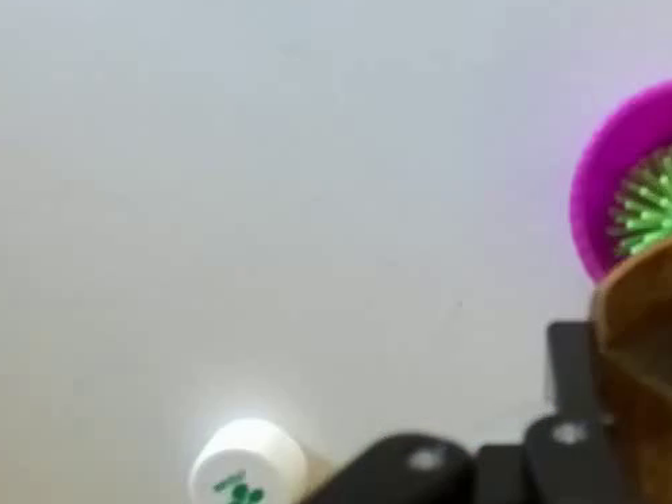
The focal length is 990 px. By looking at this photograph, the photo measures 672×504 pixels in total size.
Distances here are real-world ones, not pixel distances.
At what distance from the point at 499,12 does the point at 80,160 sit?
11.8cm

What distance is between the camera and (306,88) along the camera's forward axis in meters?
0.258

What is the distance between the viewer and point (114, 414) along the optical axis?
0.295 meters

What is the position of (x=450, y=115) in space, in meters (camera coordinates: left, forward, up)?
(-0.029, 0.250, 0.035)

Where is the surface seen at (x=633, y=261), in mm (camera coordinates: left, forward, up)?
(-47, 151, -1)

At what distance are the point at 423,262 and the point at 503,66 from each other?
2.17 inches

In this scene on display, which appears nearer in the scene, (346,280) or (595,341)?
(595,341)

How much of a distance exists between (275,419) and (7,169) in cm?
9.8

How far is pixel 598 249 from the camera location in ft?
0.721

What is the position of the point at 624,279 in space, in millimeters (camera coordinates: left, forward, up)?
(-45, 151, -4)

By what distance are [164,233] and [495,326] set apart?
0.092m

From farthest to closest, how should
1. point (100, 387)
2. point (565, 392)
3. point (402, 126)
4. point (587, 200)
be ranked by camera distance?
1. point (100, 387)
2. point (402, 126)
3. point (587, 200)
4. point (565, 392)

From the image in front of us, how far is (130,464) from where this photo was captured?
29.8 centimetres

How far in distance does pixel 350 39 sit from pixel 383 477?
0.158 m

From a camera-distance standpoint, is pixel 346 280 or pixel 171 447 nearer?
pixel 346 280

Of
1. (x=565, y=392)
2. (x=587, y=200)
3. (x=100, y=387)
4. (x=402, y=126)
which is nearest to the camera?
(x=565, y=392)

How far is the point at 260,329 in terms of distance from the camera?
278 mm

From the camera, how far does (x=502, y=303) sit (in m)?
0.259

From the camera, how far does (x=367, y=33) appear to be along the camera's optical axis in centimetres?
25.0

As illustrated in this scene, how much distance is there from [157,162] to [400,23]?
0.245ft

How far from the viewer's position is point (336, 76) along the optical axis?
0.837ft

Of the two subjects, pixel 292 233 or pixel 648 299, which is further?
pixel 292 233

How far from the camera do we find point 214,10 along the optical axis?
0.849ft
